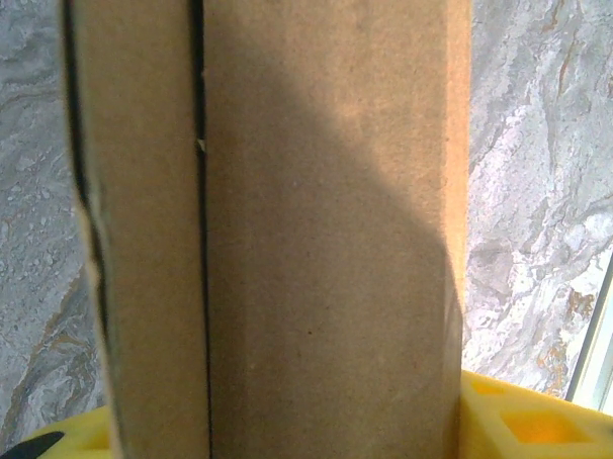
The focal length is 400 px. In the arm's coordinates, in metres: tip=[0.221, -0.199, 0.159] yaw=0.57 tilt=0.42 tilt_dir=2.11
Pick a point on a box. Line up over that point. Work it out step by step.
Box: pixel (270, 147)
Where the gripper would land: (334, 392)
Gap right in the picture ≈ -0.010 m
Gap up in the picture ≈ 0.051 m
Picture right, in the arm's axes = (cos(yaw), sin(yaw)) = (cos(0.57), sin(0.57)) = (0.842, 0.540)
Picture up, in the arm's axes = (-sin(yaw), cos(yaw)) = (-0.540, 0.842)
Move = gap right × picture right + gap up × picture up = -0.010 × (0.842, 0.540) + 0.051 × (-0.540, 0.842) = (-0.036, 0.038) m
New position = tip + move = (0.221, -0.199) + (-0.036, 0.038) = (0.185, -0.161) m
Distance to move = √((-0.036)² + 0.038²) = 0.052 m
Lined up already (within 0.02 m)? 0.052 ≥ 0.02, so no
